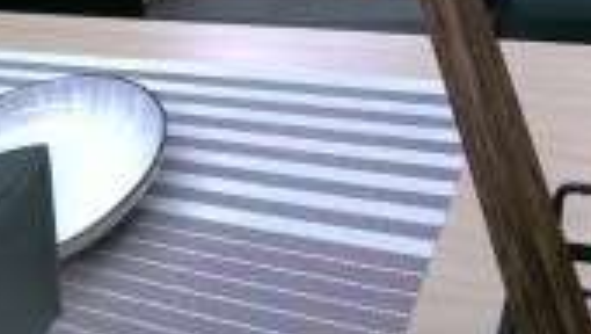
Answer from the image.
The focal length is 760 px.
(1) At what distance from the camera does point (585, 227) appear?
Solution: The depth is 38.3 cm.
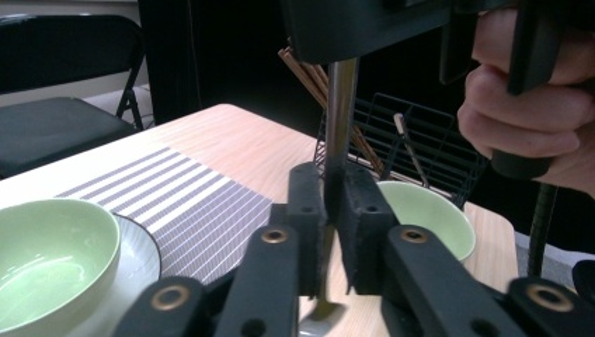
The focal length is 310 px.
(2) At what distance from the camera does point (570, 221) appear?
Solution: The depth is 120.9 cm.
